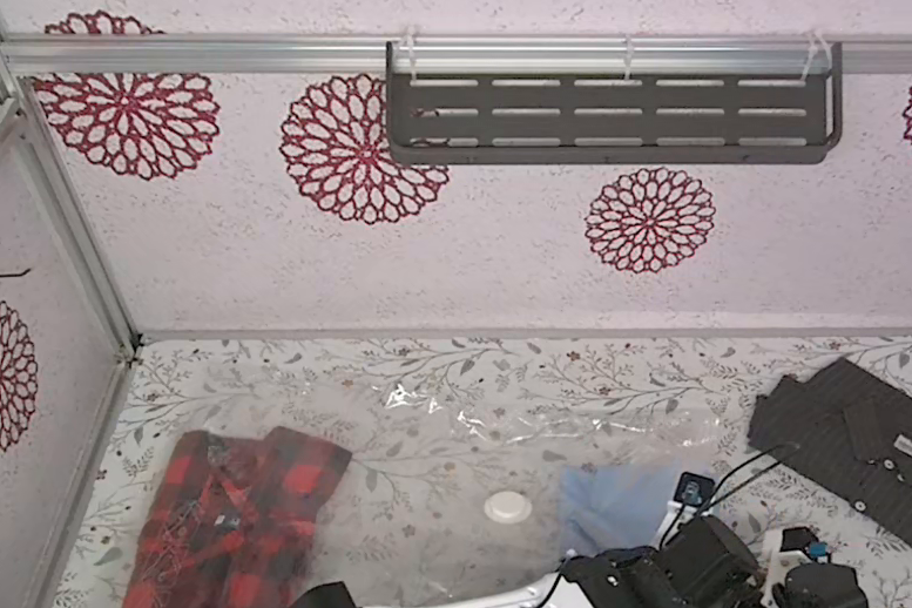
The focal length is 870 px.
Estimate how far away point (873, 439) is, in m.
1.10
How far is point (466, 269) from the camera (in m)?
1.20
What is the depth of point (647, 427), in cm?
114.2
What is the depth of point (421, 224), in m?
1.14
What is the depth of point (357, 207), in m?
1.12
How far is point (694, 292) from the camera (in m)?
1.24
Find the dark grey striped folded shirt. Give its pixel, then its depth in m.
(870, 443), 1.095 m
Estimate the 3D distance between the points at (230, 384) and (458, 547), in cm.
40.6
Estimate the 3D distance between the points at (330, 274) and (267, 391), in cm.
18.3
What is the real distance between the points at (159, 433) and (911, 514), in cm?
93.3
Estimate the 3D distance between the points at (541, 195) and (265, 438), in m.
0.47
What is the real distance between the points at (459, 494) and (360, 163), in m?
0.42
